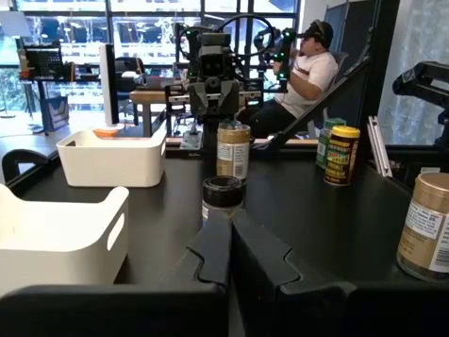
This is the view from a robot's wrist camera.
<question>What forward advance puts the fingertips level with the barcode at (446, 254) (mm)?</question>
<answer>182 mm</answer>
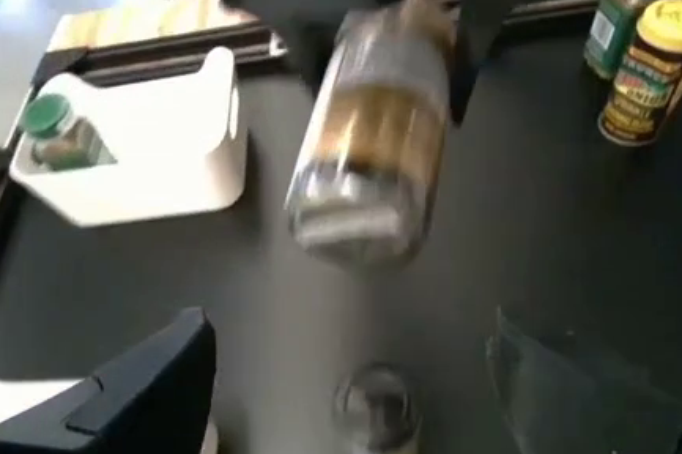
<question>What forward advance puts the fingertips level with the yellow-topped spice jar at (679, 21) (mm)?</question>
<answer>303 mm</answer>
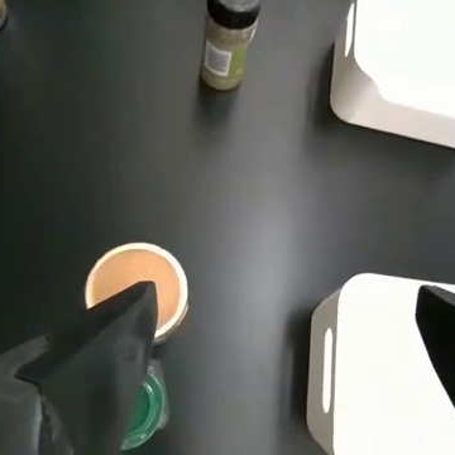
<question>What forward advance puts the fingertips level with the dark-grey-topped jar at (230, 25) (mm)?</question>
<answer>279 mm</answer>
